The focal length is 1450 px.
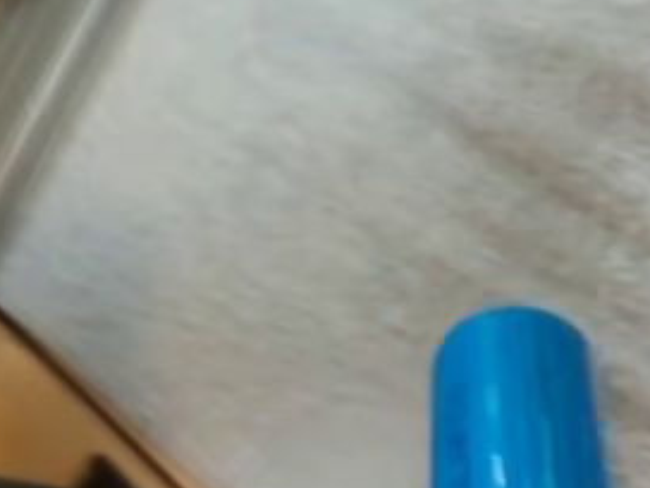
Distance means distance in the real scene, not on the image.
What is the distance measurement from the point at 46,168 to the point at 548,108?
0.896 feet

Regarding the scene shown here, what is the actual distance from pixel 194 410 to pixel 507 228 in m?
0.15

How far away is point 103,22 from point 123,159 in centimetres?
7.1

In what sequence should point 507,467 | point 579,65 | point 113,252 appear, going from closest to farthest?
point 507,467 < point 579,65 < point 113,252

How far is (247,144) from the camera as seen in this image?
56.9cm

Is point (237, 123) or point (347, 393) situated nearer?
point (347, 393)

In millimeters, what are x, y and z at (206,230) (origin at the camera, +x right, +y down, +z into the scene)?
(-46, -5, 571)

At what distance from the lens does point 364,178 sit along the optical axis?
0.52m

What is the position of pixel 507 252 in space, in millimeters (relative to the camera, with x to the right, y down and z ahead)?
(58, 3, 462)

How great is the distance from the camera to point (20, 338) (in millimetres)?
642

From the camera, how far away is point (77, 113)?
656mm

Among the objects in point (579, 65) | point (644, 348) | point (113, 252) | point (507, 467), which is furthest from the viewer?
point (113, 252)

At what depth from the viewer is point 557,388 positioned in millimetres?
128

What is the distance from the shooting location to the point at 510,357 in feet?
0.43

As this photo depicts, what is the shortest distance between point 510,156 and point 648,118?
53 millimetres

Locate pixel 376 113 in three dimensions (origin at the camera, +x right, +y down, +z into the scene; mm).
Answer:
(18, -47, 525)

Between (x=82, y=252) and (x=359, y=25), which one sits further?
(x=82, y=252)

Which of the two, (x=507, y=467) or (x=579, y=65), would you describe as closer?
(x=507, y=467)

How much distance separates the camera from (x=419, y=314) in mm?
480

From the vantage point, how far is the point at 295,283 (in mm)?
527

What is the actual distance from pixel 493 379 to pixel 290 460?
0.38 m

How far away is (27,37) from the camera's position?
2.221 ft

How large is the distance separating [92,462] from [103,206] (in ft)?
0.36
